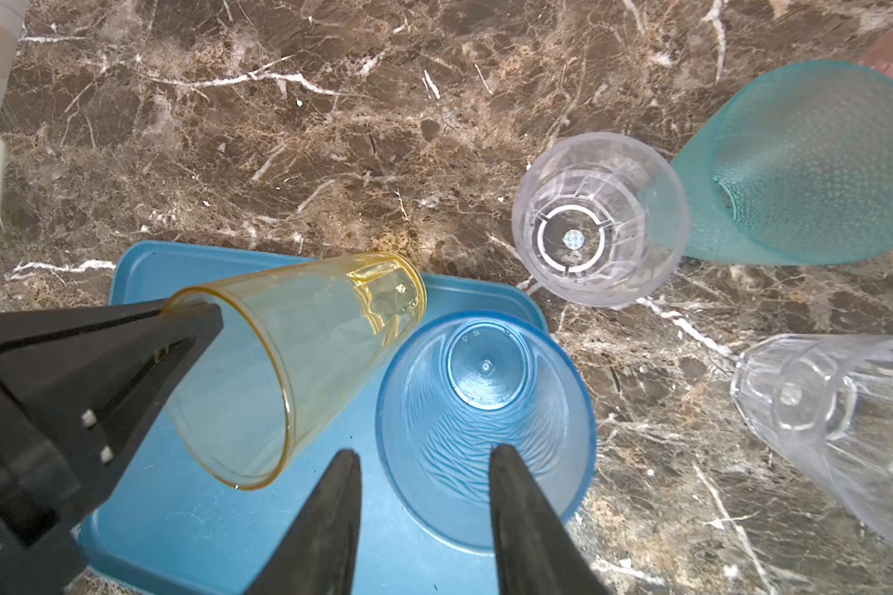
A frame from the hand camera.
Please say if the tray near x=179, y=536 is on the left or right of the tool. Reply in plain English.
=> In this image, the tray near x=179, y=536 sits on the gripper's left.
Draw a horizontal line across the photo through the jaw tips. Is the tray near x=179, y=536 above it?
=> No.
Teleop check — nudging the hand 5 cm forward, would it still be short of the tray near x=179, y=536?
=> Yes.
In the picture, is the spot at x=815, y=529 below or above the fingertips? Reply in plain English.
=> In the picture, the spot at x=815, y=529 is below the fingertips.
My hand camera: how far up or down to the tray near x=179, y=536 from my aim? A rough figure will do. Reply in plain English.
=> Viewed through the wrist-mounted camera, the tray near x=179, y=536 is displaced vertically from the gripper's boresight by 26 cm down.
